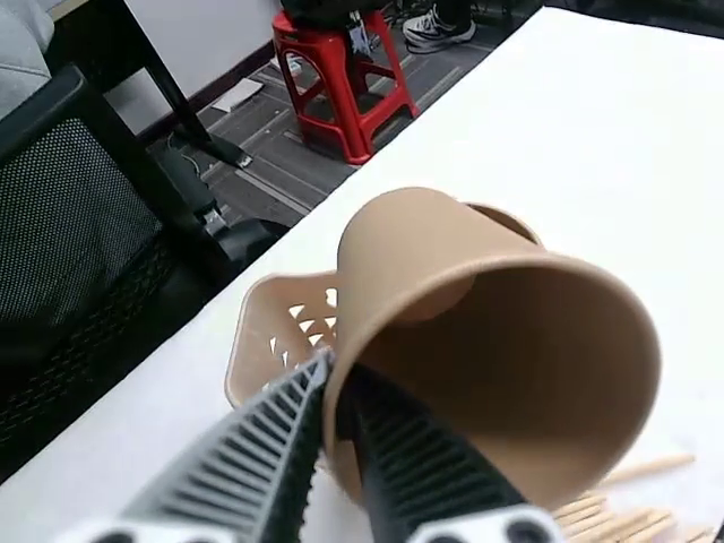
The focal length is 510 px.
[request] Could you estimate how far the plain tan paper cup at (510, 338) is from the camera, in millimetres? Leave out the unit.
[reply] 160
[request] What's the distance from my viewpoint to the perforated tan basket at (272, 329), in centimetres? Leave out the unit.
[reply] 25.9
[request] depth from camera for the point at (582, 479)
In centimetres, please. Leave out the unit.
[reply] 12.4
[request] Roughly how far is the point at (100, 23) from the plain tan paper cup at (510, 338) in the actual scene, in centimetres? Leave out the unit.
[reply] 143.3
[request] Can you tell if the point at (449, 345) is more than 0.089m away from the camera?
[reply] Yes.
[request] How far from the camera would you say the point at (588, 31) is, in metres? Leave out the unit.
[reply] 0.499
